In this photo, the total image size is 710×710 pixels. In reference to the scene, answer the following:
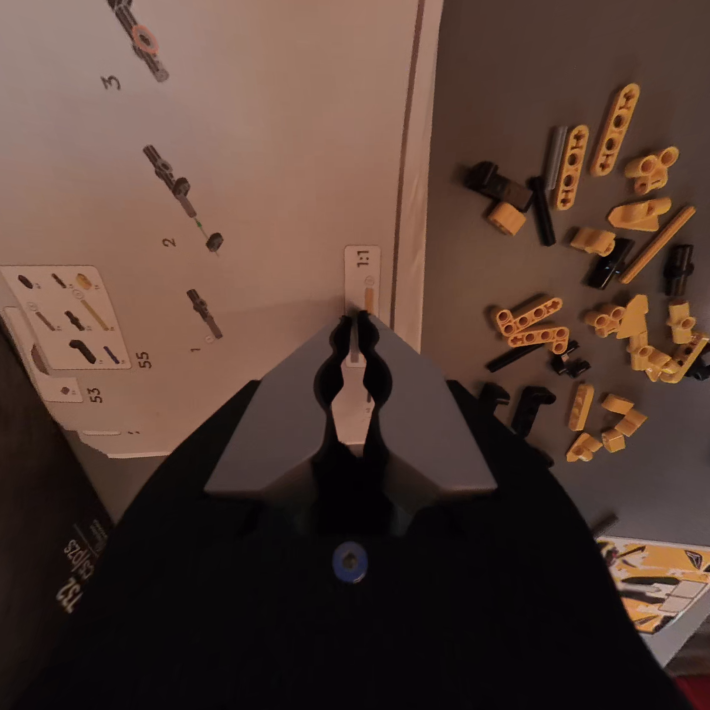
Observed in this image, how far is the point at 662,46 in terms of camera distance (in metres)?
0.117

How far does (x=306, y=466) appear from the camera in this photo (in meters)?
0.069

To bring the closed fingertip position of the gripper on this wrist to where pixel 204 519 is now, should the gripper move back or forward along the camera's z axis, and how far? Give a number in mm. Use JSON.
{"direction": "back", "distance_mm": 93}

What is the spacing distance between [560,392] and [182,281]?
216 mm

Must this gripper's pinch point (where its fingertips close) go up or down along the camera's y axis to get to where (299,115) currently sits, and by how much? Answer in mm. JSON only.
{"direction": "up", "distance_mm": 79}

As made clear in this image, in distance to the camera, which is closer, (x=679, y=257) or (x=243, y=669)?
(x=243, y=669)

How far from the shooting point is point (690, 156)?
0.432 feet

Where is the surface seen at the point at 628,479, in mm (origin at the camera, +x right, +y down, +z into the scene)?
(189, 86, 207)

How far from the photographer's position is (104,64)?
0.102 m

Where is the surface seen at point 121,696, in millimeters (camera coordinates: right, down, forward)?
(-29, 42, 37)

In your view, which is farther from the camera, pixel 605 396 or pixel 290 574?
pixel 605 396

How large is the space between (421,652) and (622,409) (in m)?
0.200

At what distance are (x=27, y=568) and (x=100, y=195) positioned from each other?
0.188 m

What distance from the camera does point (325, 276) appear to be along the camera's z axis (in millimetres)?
145

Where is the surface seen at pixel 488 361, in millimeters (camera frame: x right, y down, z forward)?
(75, 3, 168)

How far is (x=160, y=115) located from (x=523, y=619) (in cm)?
17.3

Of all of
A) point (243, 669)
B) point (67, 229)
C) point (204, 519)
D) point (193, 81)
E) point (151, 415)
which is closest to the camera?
point (243, 669)

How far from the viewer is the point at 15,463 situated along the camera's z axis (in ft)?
0.493

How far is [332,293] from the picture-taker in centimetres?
14.9

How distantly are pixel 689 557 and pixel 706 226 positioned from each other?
10.48 inches

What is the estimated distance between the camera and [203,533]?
5.7 centimetres

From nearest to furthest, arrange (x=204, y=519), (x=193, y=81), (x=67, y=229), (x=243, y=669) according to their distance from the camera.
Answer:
(x=243, y=669) < (x=204, y=519) < (x=193, y=81) < (x=67, y=229)

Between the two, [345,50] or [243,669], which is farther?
[345,50]

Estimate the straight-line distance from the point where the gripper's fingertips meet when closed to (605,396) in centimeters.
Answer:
16.0

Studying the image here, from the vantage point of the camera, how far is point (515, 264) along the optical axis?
148 millimetres

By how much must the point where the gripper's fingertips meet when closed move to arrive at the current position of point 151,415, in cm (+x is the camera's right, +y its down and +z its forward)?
(-11.8, 4.9, 2.0)

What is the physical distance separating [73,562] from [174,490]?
192 millimetres
